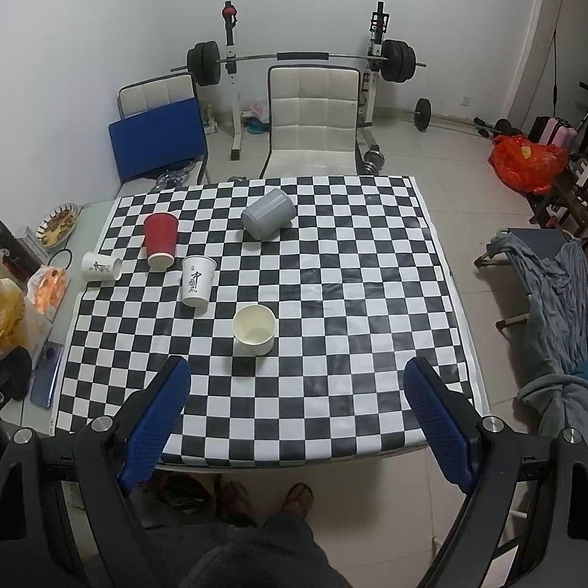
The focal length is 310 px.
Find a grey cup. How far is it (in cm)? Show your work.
Location: (269, 221)
Edges: (245, 232), (291, 201)
Span in pixels = √((291 - 245)² + (232 - 201)²) = 55 px
Real span ≈ 12.3 cm
Depth = focal length × real span / span in pixels = 310 × 12.3 / 55 = 69.3 cm
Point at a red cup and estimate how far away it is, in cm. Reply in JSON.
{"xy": [161, 240], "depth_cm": 63.1}
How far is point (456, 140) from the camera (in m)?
2.245
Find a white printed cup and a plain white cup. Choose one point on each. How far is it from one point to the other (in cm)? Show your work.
White printed cup: pixel (197, 281), depth ≈ 57.8 cm
Plain white cup: pixel (254, 330), depth ≈ 50.3 cm
Difference in the image plane ≈ 14.4 cm
Depth difference = 57.8 - 50.3 = 7.5 cm
Total distance = √(difference in the image plane² + depth difference²) = √(14.4² + 7.5²) = 16.2 cm
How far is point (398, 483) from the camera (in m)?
0.965
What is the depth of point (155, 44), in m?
1.435
